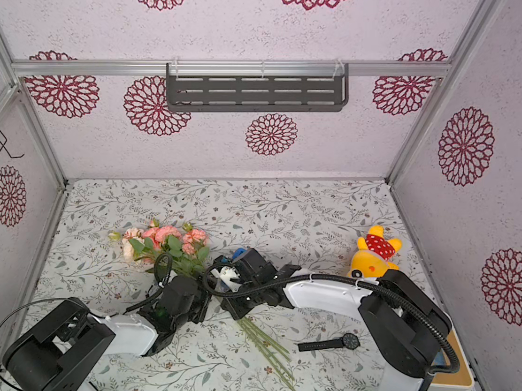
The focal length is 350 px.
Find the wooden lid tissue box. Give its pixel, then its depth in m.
(460, 381), 0.762 m
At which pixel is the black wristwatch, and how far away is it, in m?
(349, 341), 0.872 m
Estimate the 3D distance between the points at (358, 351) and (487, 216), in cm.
46.2
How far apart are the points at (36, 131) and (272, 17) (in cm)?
76.1
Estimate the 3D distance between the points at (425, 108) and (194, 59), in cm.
70.8
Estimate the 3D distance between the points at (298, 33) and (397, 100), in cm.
38.8
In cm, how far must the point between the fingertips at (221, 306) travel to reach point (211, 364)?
14.3
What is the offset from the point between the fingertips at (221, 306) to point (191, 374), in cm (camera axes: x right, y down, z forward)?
-7.4, 14.2, -7.7
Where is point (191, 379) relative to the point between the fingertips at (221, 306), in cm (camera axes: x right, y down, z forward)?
-7.3, 14.9, -8.9
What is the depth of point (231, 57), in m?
0.944
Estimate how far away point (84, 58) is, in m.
0.943
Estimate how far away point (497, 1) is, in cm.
81.0
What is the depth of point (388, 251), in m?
0.991
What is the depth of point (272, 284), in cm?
68.2
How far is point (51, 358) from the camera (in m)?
0.465
